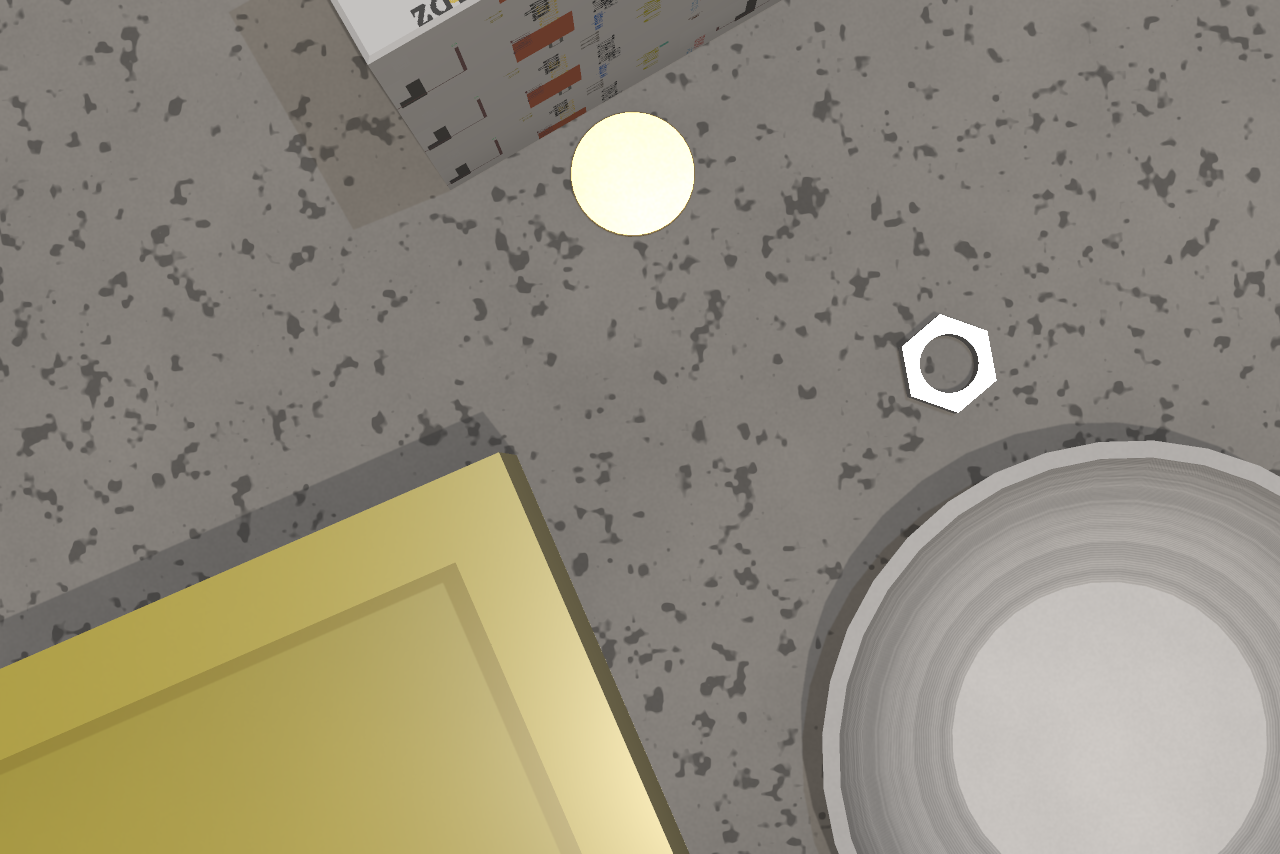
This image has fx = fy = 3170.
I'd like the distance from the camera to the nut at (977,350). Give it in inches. 23.0
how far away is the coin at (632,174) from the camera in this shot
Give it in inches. 23.3
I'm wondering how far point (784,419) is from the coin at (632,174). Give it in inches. 2.1
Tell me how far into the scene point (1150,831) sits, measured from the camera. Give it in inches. 23.1
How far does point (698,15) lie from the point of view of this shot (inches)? 21.6
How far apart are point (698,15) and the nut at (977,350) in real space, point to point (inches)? 3.4
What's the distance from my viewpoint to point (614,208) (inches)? 23.3
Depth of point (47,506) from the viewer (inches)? 23.3
